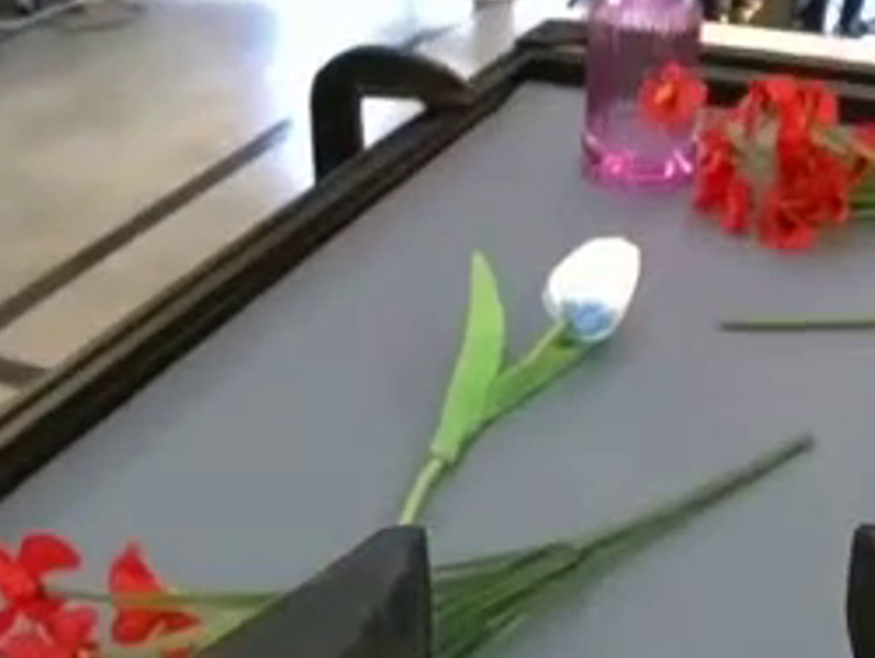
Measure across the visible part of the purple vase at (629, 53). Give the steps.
Actual size ≈ 5.5 cm
Edge pixels: (590, 51), (695, 58)
Size in pixels = √((695 − 590)² + (58 − 51)²) = 105 px
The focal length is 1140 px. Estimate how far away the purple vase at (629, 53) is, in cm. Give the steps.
Distance = focal length × actual size ÷ size in pixels = 1140 × 5.5 ÷ 105 = 59.7 cm
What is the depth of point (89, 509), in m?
0.39
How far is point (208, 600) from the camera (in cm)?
30.6
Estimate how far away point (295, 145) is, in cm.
306.6
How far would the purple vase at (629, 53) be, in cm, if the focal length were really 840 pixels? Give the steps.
Distance = focal length × actual size ÷ size in pixels = 840 × 5.5 ÷ 105 = 44.0 cm
